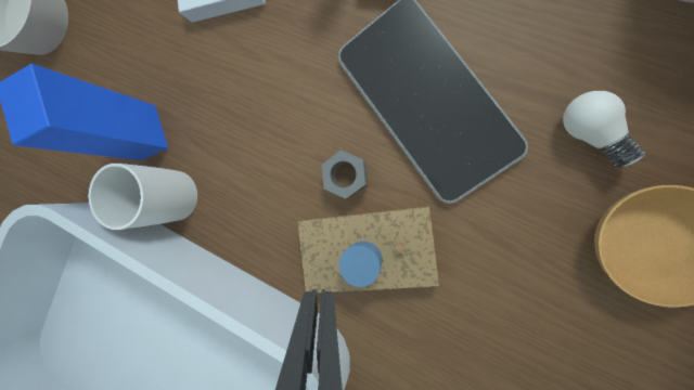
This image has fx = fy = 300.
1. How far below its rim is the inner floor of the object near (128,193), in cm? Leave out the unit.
5.4
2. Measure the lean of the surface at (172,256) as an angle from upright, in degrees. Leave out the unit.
0
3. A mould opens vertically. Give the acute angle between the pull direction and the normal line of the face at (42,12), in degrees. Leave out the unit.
76
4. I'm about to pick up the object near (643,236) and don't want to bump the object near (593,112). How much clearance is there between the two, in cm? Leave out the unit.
1.6
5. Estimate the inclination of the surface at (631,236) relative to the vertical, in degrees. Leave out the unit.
90
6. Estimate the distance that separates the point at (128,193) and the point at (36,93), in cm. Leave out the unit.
9.1
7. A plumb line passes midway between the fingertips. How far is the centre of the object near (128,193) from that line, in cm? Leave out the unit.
17.9
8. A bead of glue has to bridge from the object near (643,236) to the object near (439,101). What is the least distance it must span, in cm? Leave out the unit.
5.9
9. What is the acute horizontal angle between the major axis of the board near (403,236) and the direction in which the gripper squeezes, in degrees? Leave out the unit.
8
